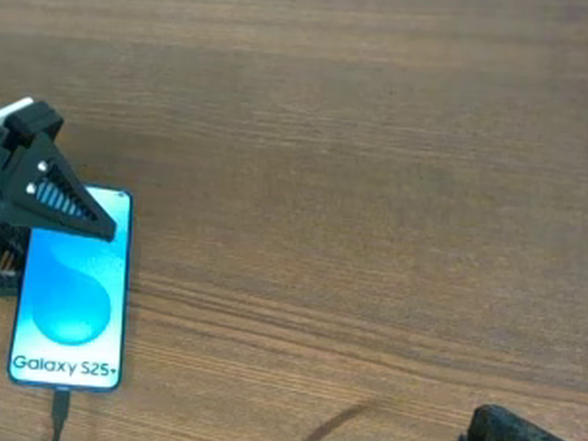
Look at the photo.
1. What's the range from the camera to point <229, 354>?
16.9 inches
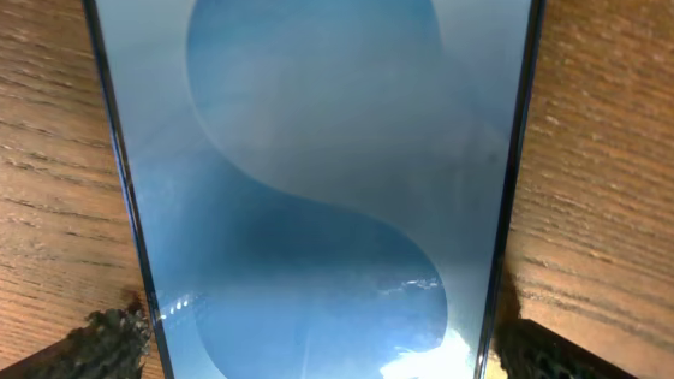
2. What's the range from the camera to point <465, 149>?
3.0 inches
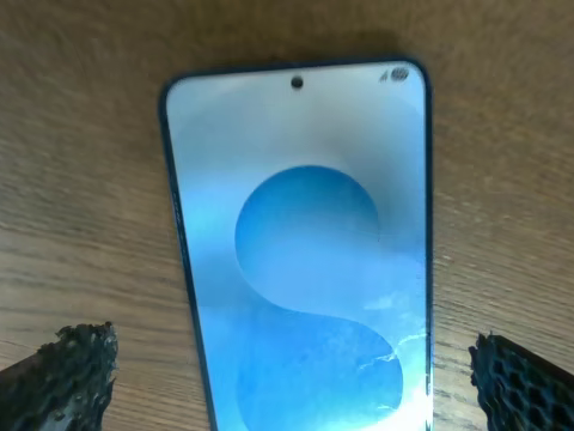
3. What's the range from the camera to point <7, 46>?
4.3 inches
